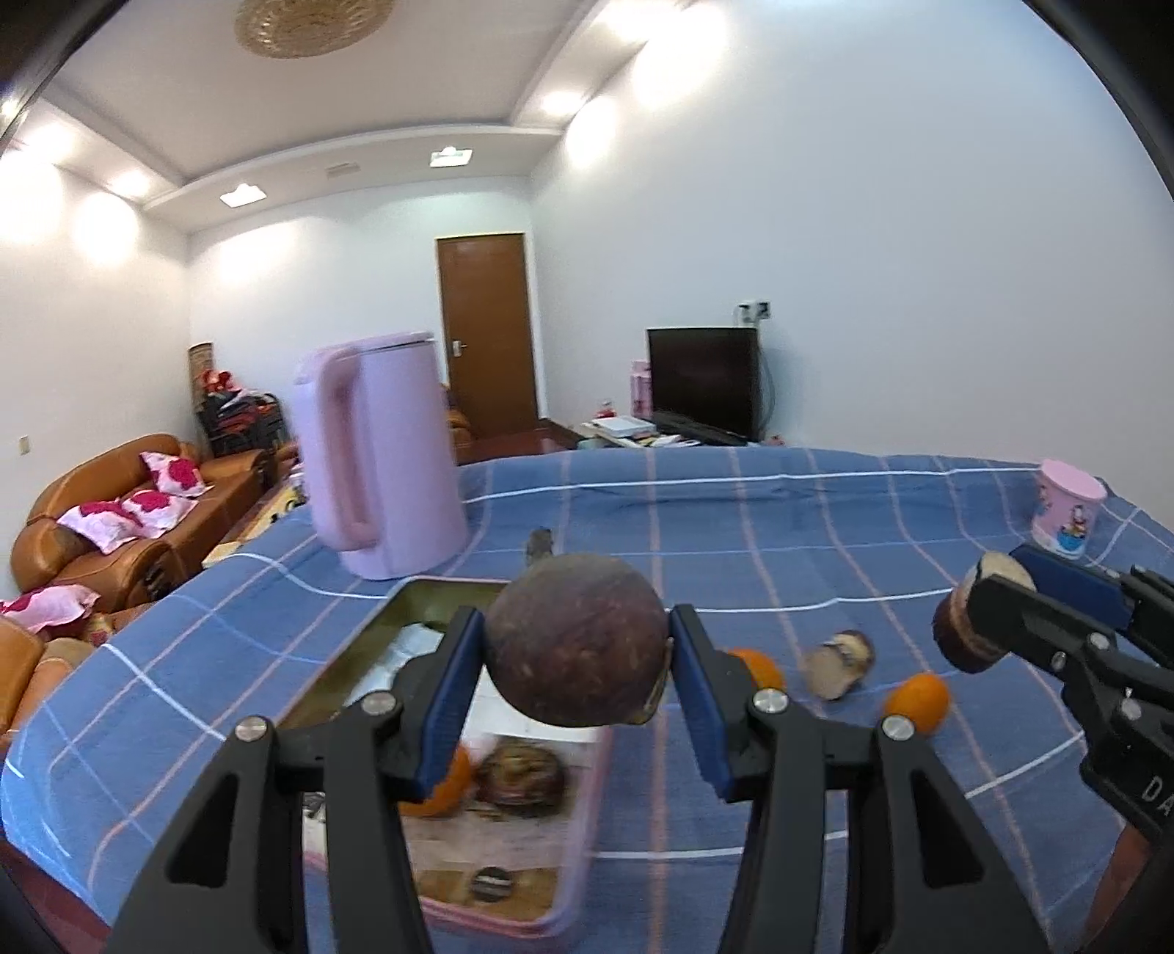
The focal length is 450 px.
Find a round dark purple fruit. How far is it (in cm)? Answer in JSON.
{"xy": [577, 637], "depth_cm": 9.6}
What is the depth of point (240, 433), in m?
2.994
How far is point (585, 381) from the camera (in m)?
3.485
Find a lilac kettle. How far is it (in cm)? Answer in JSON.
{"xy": [368, 402], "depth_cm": 33.2}
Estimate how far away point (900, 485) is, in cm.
39.3
